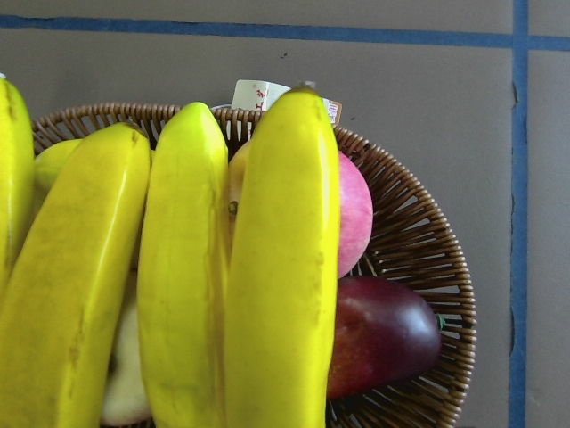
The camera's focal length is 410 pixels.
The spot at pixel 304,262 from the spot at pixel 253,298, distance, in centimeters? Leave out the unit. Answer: 2.2
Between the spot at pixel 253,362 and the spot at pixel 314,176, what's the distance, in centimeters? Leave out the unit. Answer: 6.8
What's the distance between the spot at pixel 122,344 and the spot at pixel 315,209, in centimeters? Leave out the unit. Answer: 11.3
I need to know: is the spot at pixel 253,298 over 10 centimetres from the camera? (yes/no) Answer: Yes
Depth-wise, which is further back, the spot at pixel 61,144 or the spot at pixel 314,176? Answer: spot at pixel 61,144
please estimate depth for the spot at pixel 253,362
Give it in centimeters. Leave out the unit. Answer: 14.1
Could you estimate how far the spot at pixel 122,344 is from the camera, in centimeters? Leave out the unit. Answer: 18.7
